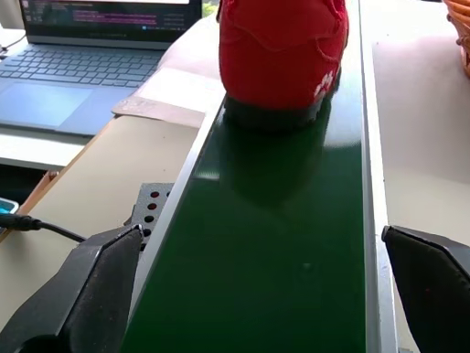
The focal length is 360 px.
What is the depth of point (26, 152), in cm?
44.9
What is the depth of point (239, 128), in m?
0.19
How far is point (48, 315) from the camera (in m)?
0.06
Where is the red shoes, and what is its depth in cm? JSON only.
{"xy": [283, 46], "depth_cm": 15.6}
